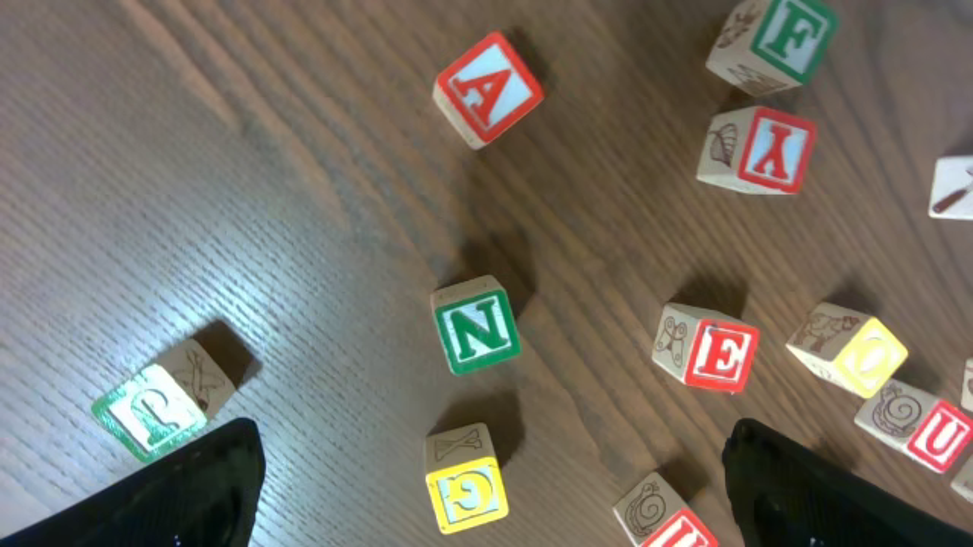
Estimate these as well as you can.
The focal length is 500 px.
From the wrist cam's point of view, where is the pale-sided cube seen at column 754, row 158 relative to the gripper's aim, horizontally and vertically (millimetres)? Roughly is fine. 108 mm to the right / 26 mm up
would 100 mm of forward travel leave the gripper short of the yellow-faced cube seen at column 464, row 480
Write 1 for yes and 0 for no. 0
I'm trying to aim at the yellow-faced cube seen at column 464, row 480 — tell me the sideways and up/down shift. (in millimetres) Roughly is fine. 10 mm to the left / 96 mm down
What's the depth of the pale-sided cube seen at column 754, row 158 in this frame (millimetres)? Roughly is fine. 200 mm
